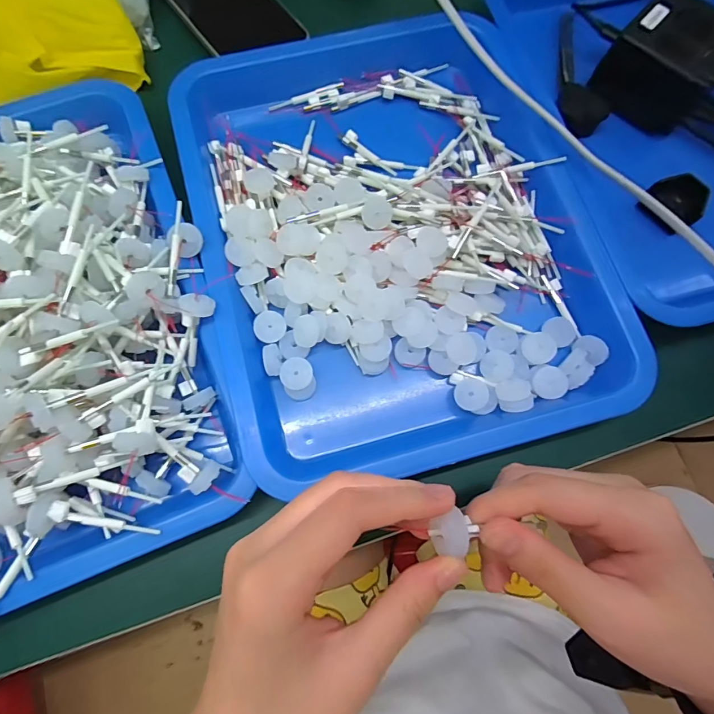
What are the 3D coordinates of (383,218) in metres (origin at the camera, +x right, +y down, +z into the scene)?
(0.017, -0.096, 0.291)

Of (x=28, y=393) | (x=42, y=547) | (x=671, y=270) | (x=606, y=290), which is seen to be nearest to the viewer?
(x=28, y=393)

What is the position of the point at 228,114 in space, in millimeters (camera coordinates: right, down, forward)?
(-104, -193, 326)

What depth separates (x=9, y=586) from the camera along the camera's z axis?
0.21 m

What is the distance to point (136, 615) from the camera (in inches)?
11.33

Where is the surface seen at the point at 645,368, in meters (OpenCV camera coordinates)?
(0.176, 0.007, 0.268)

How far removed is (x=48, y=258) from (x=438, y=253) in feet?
0.77

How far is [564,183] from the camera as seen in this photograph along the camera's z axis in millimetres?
298

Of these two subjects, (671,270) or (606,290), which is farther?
(671,270)

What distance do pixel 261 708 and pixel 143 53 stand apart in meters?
0.44

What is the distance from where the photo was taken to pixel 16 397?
19.3cm

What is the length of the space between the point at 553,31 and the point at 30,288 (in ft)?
1.47

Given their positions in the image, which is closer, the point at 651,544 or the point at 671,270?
the point at 651,544

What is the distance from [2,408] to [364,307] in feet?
0.65

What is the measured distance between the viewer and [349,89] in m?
0.34

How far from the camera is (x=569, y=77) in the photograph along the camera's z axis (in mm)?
350

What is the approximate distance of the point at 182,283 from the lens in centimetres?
26.6

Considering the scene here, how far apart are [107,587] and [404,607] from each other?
0.23m

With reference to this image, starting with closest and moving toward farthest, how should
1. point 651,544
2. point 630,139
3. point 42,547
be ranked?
point 651,544, point 42,547, point 630,139

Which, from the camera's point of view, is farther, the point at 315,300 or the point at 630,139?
the point at 630,139

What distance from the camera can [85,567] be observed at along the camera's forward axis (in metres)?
0.22

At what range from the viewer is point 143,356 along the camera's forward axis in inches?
10.36

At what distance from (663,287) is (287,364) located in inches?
10.88
